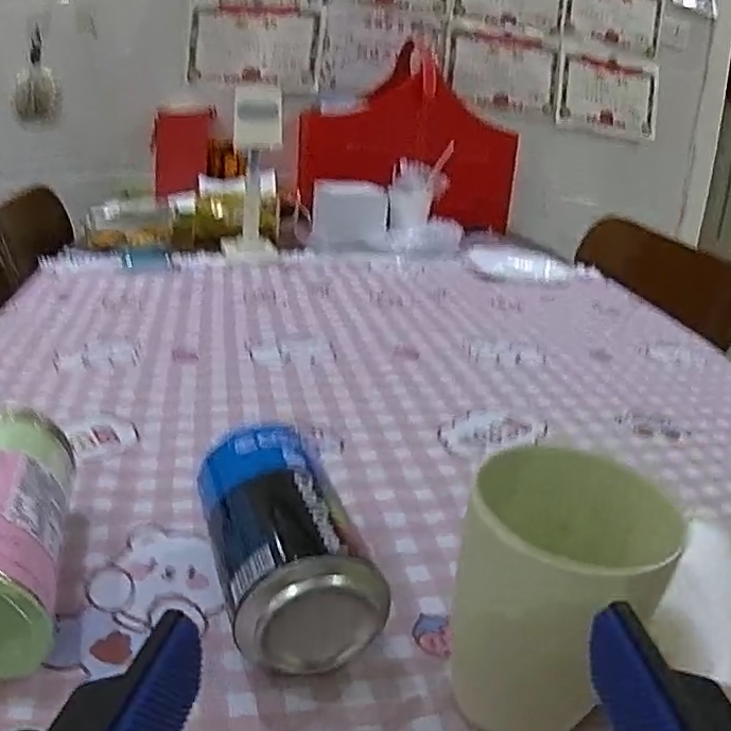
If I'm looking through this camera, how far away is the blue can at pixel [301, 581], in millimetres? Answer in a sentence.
The distance from the camera to the blue can at pixel [301, 581] is 239 millimetres.
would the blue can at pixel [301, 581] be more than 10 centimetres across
No.
